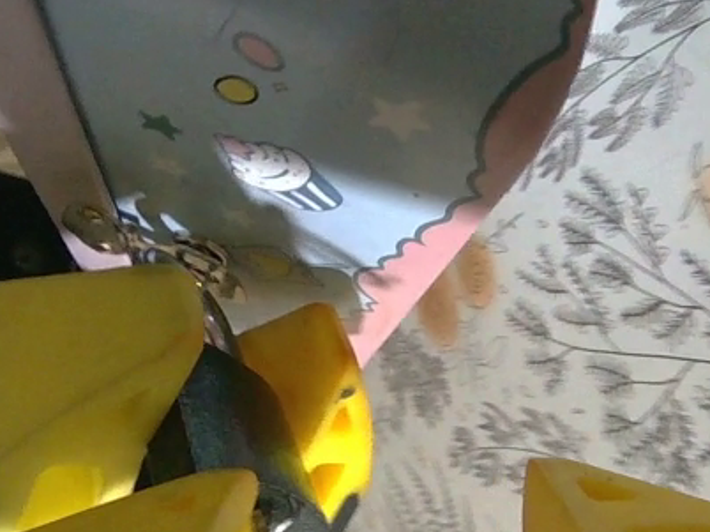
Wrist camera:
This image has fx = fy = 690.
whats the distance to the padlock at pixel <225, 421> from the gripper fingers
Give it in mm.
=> 25
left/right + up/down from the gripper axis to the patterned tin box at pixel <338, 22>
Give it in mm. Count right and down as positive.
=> (-5, -61)
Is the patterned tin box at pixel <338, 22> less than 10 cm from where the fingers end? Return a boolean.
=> true
